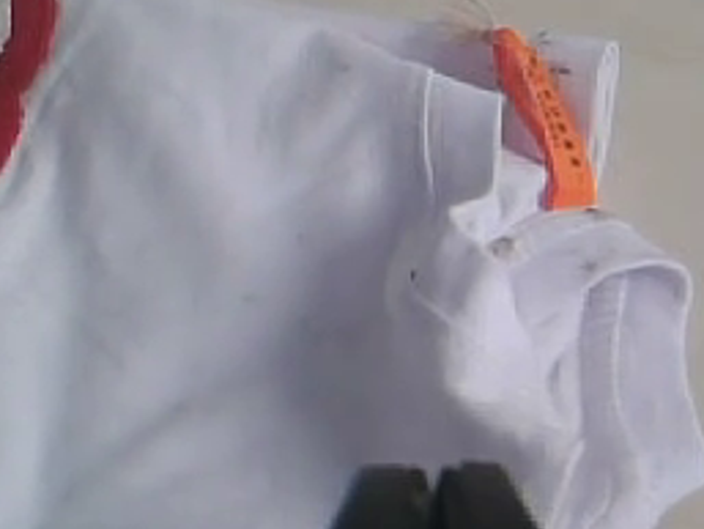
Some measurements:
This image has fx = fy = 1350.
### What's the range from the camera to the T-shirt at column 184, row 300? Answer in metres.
around 0.330 m

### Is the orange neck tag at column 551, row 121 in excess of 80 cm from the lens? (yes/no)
no

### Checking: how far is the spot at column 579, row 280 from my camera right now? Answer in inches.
around 12.9 in

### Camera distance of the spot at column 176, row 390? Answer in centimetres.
around 31.9 cm

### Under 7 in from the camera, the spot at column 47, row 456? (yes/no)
no

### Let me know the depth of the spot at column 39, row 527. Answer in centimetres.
around 30.1 cm

